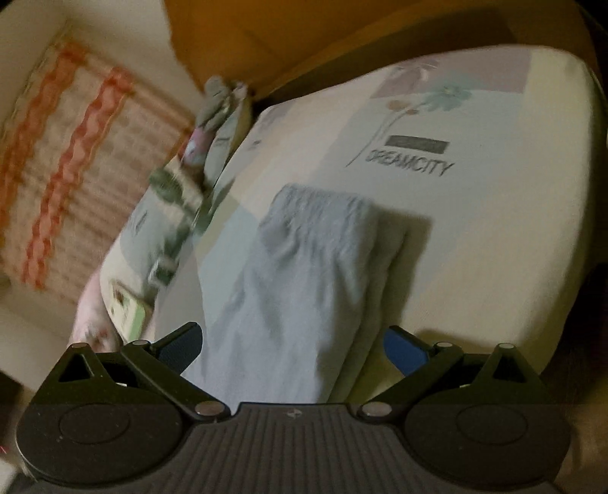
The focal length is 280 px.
The depth of the spot at (x=404, y=201) is 20 cm.
Of the two, the spot at (x=471, y=424) and the spot at (x=59, y=255), the one nearest the camera is the spot at (x=471, y=424).
The spot at (x=184, y=415) sits 5 cm from the camera.
The camera is separated from the spot at (x=113, y=73) by 165 cm.
The spot at (x=104, y=184) has a depth from the camera of 204 cm.
The estimated depth of the spot at (x=484, y=348) from the camera is 12 cm.
